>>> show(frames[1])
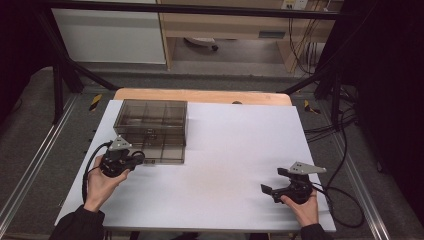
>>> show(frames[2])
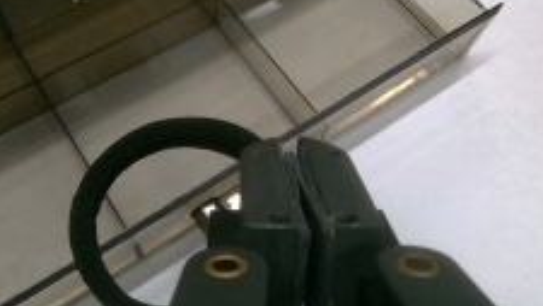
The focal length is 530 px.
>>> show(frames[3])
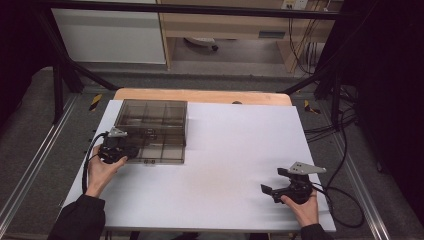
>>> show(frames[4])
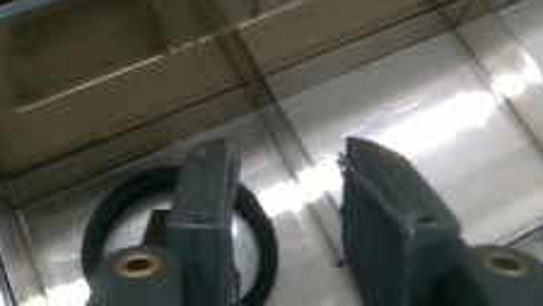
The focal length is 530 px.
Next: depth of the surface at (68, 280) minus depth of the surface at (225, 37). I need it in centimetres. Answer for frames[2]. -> Just about -6.7 cm.
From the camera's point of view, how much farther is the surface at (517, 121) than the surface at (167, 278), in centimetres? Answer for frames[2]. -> Approximately 4.1 cm.
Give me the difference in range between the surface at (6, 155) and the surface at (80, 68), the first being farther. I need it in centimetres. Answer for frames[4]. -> Close to 3.2 cm.
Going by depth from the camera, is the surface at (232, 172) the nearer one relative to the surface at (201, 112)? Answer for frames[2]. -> yep
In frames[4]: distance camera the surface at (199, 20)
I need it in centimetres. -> Maybe 11.3 cm.
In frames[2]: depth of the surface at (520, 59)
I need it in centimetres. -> Close to 22.1 cm.
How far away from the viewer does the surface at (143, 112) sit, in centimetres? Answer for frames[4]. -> 14.9 cm or so.
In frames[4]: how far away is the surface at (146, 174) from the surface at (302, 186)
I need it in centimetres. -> Close to 4.4 cm.
